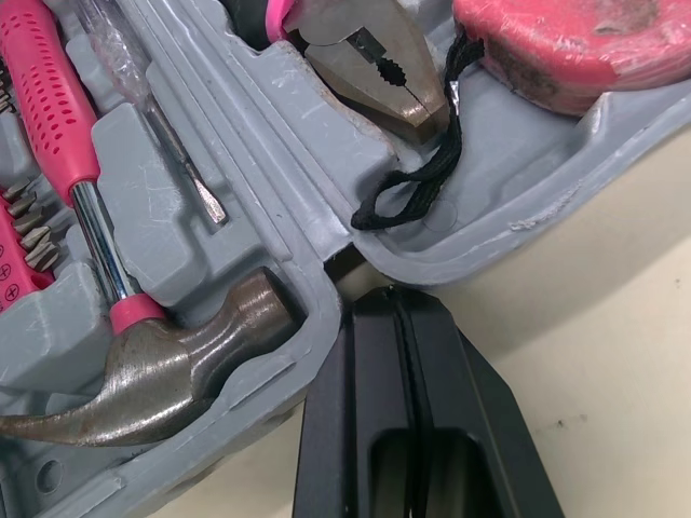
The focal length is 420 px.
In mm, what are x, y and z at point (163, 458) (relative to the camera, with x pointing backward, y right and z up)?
(-87, -38, -41)

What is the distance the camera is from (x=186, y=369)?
94 mm

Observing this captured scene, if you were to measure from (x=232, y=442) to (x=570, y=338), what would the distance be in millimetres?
74

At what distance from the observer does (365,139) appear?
0.102m

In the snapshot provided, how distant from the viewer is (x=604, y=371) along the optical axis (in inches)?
3.37

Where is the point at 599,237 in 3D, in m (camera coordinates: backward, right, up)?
(-0.093, 0.056, 0.005)

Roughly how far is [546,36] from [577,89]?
13 mm

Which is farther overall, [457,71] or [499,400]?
[457,71]

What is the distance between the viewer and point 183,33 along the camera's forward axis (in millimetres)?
133

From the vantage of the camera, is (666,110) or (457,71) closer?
(666,110)

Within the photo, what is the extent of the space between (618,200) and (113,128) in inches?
5.47

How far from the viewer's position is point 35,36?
6.19 inches

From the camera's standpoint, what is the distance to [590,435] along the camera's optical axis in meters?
0.083

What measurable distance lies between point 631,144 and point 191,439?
0.341 ft

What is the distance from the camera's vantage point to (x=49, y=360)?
0.350 feet

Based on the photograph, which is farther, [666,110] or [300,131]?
[300,131]

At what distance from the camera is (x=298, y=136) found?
0.108 metres

